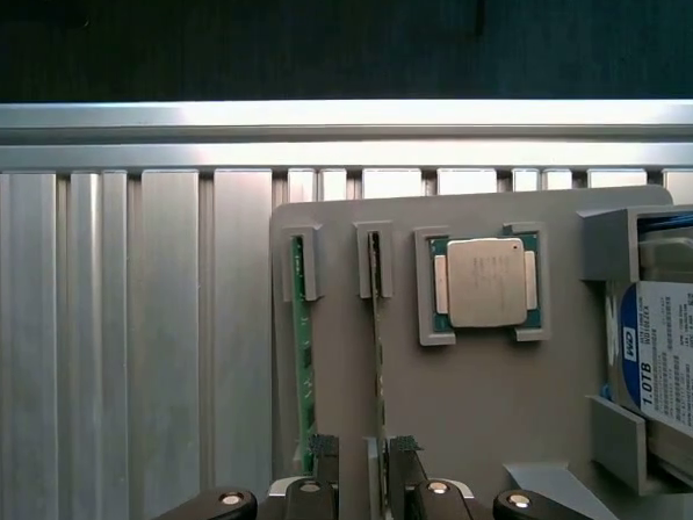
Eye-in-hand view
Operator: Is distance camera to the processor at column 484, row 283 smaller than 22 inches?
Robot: Yes.
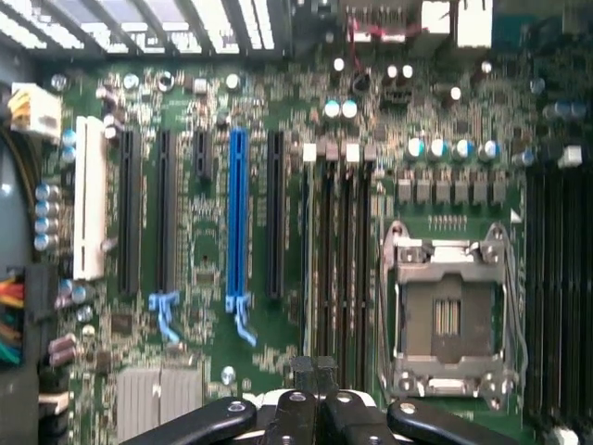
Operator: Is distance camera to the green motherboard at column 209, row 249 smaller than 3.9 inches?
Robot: No.
